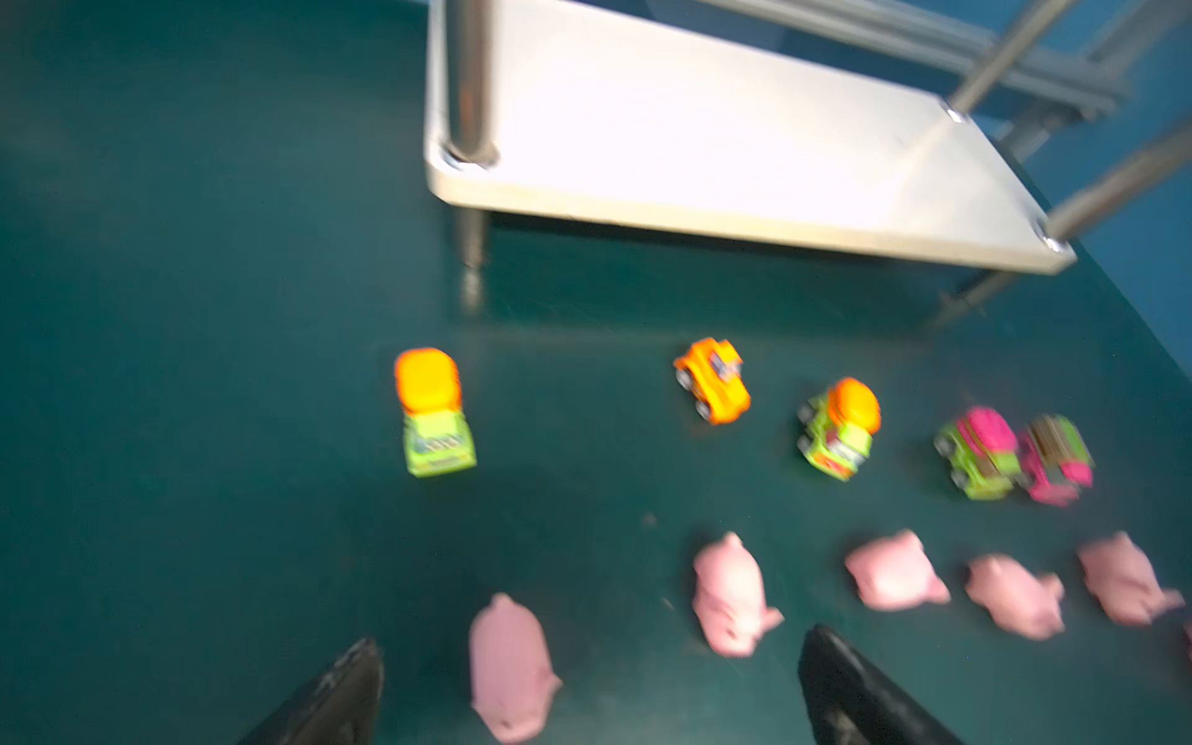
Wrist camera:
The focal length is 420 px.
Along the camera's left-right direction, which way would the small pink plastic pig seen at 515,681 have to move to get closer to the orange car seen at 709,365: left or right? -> right
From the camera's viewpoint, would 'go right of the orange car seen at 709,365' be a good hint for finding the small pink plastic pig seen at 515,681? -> no
